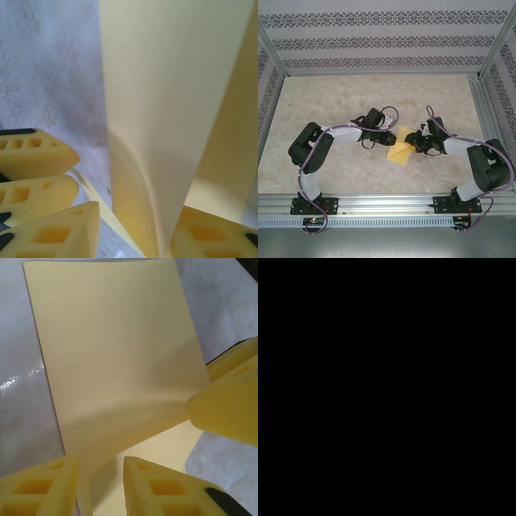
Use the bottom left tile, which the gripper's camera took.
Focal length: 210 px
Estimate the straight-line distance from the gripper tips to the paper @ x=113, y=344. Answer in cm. 7.7cm
